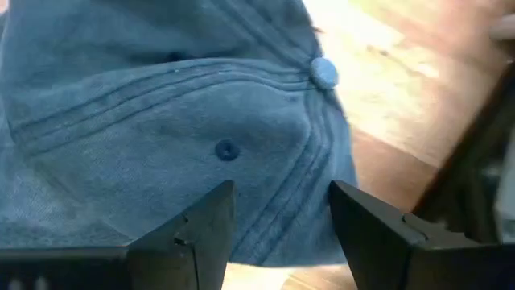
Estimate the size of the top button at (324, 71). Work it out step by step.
Actual size ≈ 1.6 cm
Edge pixels: (324, 58), (324, 89)
Size in the image = 89 − 58 = 31 px
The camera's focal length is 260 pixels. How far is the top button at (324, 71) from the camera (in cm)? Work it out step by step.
Distance from the camera = focal length × actual size / size in the image = 260 × 1.6 / 31 = 13.4 cm
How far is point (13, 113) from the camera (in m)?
0.096
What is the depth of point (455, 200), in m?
0.153
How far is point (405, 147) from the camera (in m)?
0.162
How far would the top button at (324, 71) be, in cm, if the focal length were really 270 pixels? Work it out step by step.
Distance from the camera = focal length × actual size / size in the image = 270 × 1.6 / 31 = 13.9 cm
